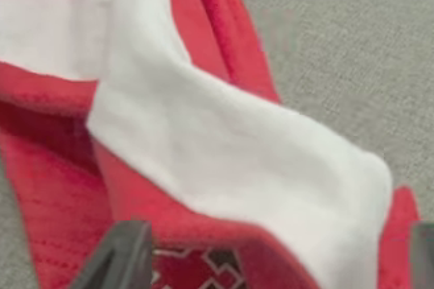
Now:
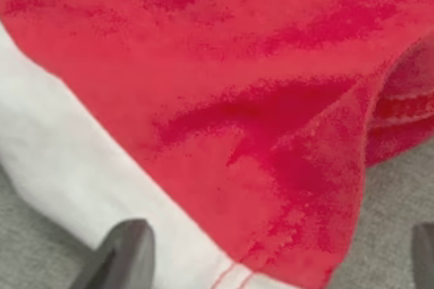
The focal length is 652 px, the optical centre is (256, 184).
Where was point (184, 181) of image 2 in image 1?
out of view
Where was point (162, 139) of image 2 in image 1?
out of view
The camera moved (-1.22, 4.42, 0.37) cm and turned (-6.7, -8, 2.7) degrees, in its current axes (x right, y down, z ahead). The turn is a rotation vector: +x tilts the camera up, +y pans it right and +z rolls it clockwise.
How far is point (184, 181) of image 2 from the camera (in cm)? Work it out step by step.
Same point in image 1: out of view, so can't triangulate
Estimated depth ≈ 13.3 cm
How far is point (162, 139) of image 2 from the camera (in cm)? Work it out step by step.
Same point in image 1: out of view, so can't triangulate
Estimated depth ≈ 13.8 cm
